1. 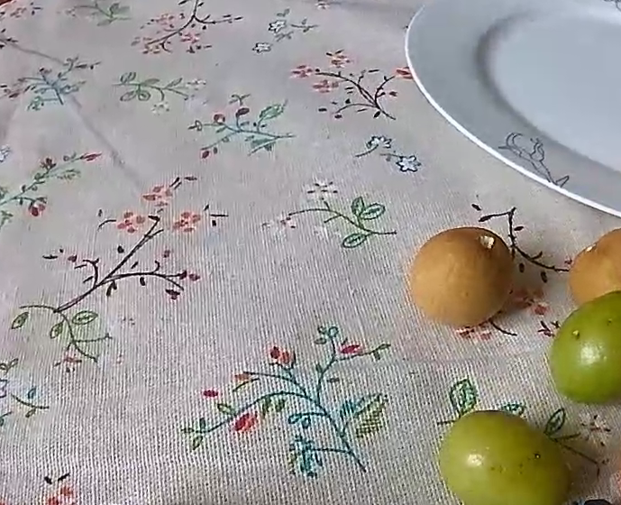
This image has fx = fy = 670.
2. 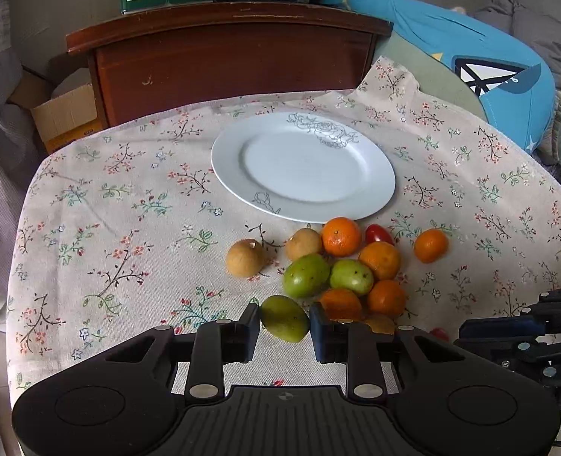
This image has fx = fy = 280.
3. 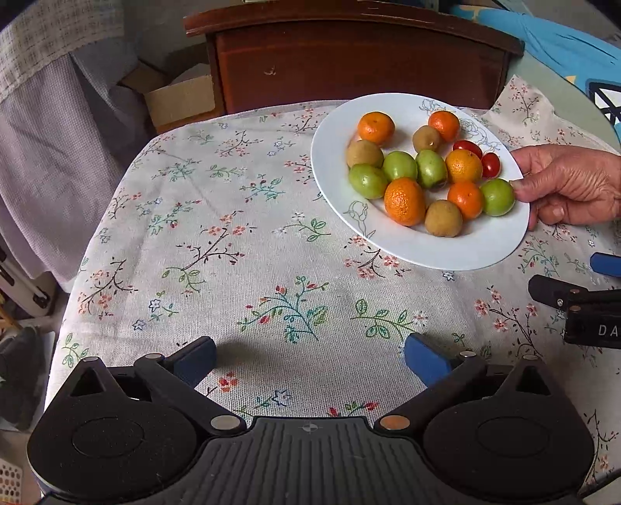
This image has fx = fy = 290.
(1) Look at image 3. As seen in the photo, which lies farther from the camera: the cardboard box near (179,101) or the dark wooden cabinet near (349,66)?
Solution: the cardboard box
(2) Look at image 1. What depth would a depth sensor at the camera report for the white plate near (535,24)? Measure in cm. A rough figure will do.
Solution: about 30 cm
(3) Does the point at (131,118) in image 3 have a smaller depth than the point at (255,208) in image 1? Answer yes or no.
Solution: no
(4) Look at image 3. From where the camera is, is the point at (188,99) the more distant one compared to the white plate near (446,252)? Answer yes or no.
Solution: yes
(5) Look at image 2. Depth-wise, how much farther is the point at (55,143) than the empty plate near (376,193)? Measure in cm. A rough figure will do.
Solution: about 9 cm
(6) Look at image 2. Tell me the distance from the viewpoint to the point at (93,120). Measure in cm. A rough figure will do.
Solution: about 39 cm
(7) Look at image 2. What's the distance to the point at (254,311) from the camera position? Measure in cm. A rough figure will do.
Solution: about 14 cm
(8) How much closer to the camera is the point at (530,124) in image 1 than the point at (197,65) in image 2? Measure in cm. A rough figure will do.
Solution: 7 cm
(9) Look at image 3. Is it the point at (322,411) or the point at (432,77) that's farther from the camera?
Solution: the point at (432,77)
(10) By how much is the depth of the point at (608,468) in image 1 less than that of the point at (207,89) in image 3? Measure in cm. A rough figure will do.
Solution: 25 cm
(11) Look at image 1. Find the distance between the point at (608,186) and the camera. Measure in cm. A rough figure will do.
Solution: about 21 cm
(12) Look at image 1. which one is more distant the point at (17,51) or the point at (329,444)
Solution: the point at (17,51)
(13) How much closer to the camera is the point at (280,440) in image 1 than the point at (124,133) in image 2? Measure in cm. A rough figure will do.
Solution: 16 cm
